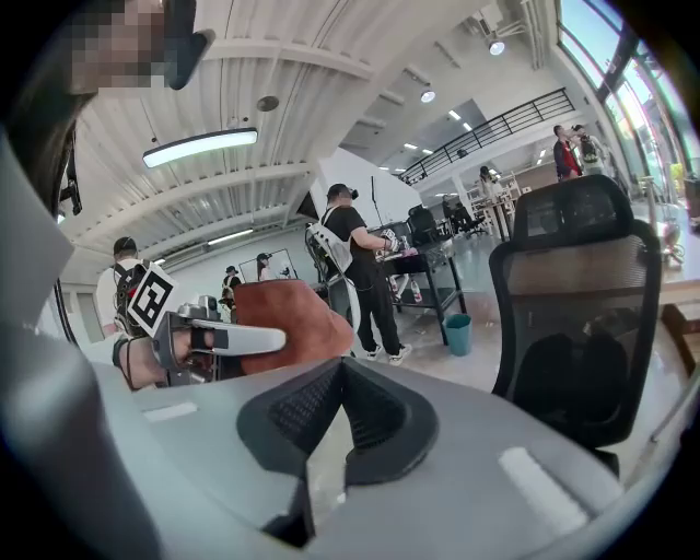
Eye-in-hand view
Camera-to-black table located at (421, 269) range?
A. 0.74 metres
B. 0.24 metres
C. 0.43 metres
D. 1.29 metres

D

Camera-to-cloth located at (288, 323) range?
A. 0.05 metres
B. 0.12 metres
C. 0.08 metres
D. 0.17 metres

D

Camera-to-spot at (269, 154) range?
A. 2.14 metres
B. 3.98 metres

A

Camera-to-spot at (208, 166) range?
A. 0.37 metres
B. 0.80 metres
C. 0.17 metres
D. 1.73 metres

D

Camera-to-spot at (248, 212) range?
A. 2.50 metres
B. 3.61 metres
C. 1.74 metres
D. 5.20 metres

B

